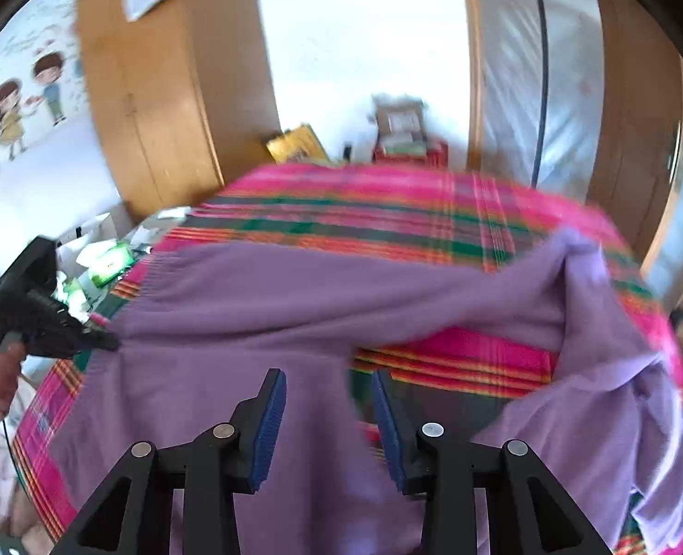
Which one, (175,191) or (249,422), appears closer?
(249,422)

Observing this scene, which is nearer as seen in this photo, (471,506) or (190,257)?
(471,506)

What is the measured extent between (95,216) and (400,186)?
5.165 feet

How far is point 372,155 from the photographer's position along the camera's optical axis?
1.17 m

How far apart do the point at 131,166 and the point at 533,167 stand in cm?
214.1

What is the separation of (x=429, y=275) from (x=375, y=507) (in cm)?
18.4

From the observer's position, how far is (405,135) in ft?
3.61

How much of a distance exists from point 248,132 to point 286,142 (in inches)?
7.31

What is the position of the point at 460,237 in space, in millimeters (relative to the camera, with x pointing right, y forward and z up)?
(142, 320, 50)

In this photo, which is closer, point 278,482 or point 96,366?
point 278,482

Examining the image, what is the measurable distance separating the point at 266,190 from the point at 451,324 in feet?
1.31

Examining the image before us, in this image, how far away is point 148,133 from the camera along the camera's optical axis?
91.4 cm

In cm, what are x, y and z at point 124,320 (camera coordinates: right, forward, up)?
(-23.1, 23.8, -4.1)

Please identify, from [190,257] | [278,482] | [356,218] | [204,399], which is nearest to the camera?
[278,482]

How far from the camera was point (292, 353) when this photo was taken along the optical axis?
0.661 feet

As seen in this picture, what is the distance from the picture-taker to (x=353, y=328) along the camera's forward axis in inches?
8.28

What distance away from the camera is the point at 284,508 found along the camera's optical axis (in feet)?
0.38

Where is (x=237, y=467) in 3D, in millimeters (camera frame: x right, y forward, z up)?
(-27, 59, -49)

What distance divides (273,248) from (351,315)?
12.8cm

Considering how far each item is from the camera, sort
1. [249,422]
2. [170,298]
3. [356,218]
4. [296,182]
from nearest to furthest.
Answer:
1. [249,422]
2. [170,298]
3. [356,218]
4. [296,182]

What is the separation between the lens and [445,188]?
17.14 inches

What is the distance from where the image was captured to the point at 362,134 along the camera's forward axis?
3.794 feet

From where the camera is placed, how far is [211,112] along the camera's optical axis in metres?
0.88
